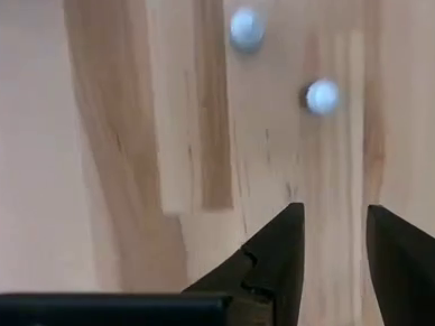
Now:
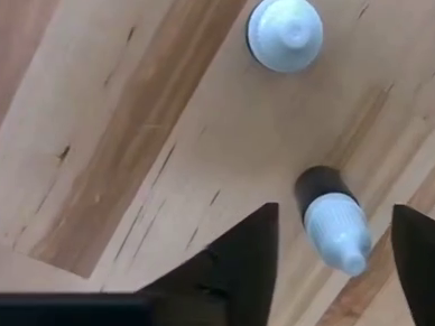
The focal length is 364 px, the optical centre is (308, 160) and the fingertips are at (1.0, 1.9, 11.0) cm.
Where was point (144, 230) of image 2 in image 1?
[244, 169]
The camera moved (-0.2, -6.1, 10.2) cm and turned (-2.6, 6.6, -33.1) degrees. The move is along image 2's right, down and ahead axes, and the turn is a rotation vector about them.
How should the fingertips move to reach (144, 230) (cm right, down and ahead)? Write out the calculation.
Same point in image 1: (244, 169)
Lens distortion: small
With the camera's turn undone = (244, 169) rotated by (2.6, -6.6, 33.1) degrees = (212, 104)
Disparity in y = 104 - 230 = -126 px
Pixels from centre = 104 - 160 = -56 px
Depth = (focal length × move down - pixels from centre × move ahead) / disparity = (364 × (-6.1) - (-56) × 10.2) / (-126) = (-2220.4 - (-571.2)) / (-126) = -1649.2 / (-126) = 13.1 cm
Right of the camera = (x - centre x) × depth / focal length = (144 - 308) × 13.1 / 364 = -5.9 cm
Down from the camera = (y - centre y) × depth / focal length = (230 - 160) × 13.1 / 364 = 2.5 cm
Offset = (right, down, depth) - fingertips = (-5.9, 2.5, 13.1) - (1.0, 1.9, 11.0) = (-6.9, 0.6, 2.1) cm
Would the fingertips close on that exact spot? no
